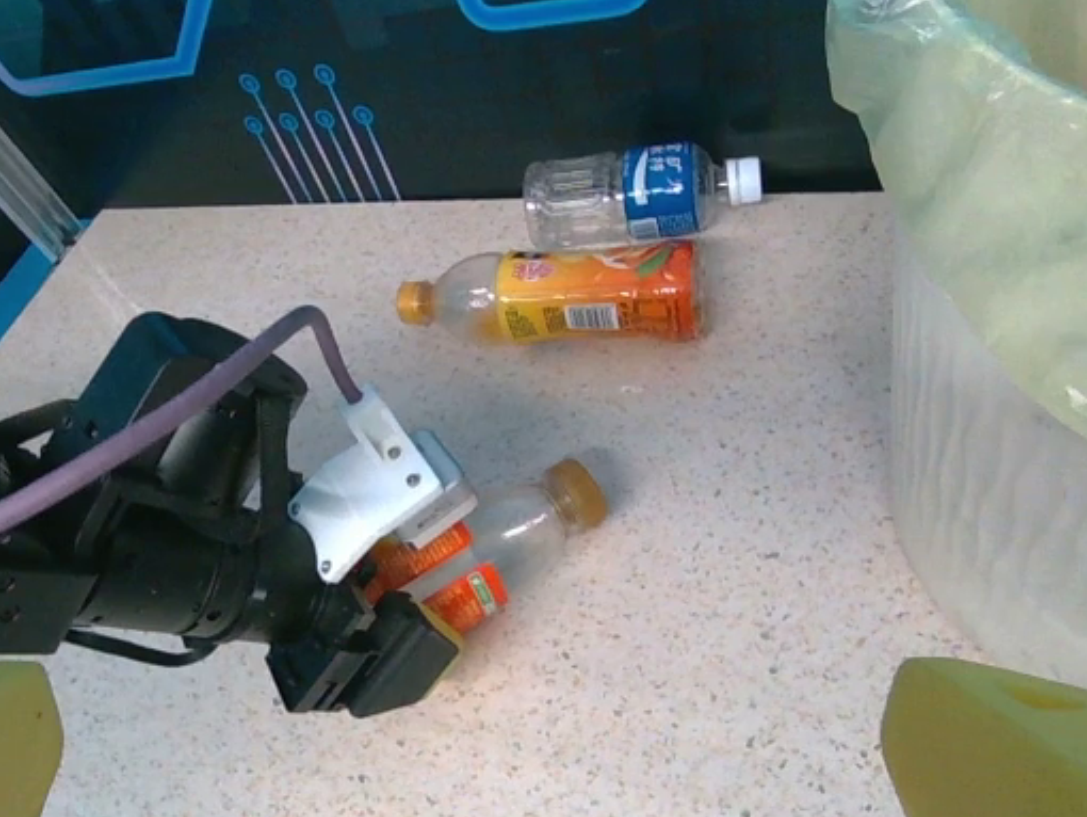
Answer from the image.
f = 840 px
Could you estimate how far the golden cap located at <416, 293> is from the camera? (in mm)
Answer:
~580 millimeters
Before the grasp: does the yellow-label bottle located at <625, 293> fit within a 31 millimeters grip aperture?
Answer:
no
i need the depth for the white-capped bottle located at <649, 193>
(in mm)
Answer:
~557 millimeters
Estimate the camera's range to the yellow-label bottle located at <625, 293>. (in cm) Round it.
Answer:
~51 centimeters
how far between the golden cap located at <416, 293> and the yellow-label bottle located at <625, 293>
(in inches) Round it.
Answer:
~6 inches
